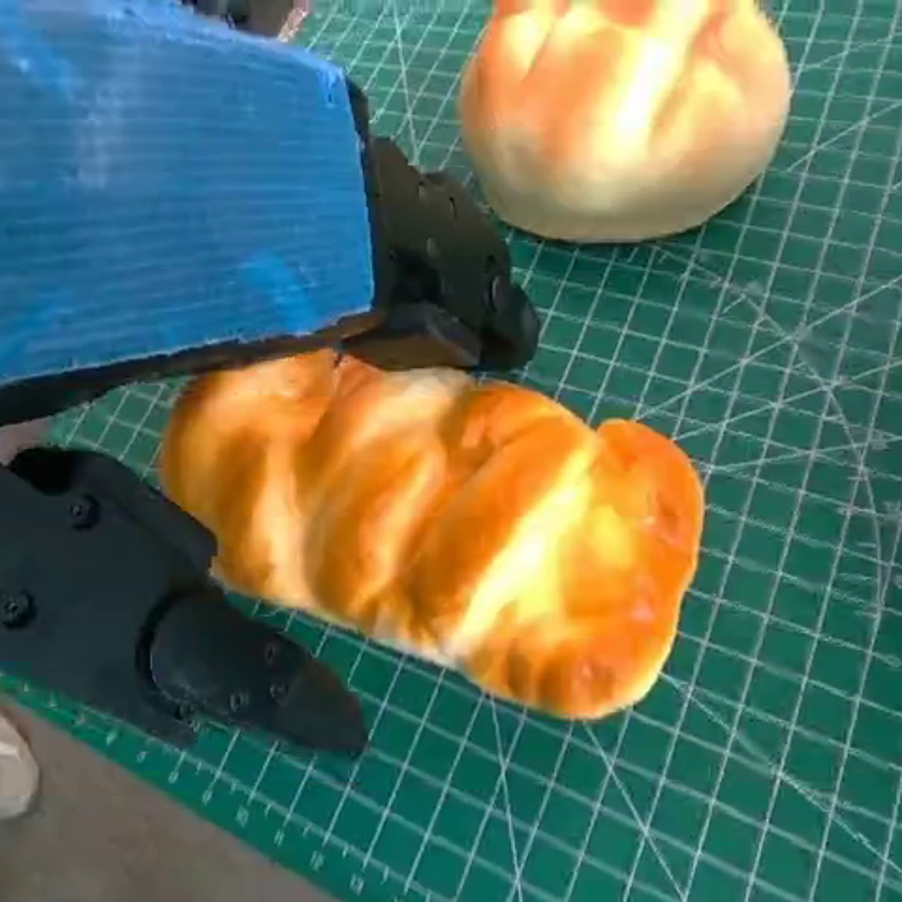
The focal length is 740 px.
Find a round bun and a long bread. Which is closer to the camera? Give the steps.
Round bun: pixel (622, 113), depth ≈ 16.2 cm
Long bread: pixel (435, 528), depth ≈ 13.2 cm
Compare the depths: 13.2 < 16.2
Closer: long bread
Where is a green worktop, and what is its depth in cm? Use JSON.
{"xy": [829, 622], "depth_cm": 14.9}
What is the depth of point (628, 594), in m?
0.125
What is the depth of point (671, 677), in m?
0.152
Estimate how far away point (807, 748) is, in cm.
14.1
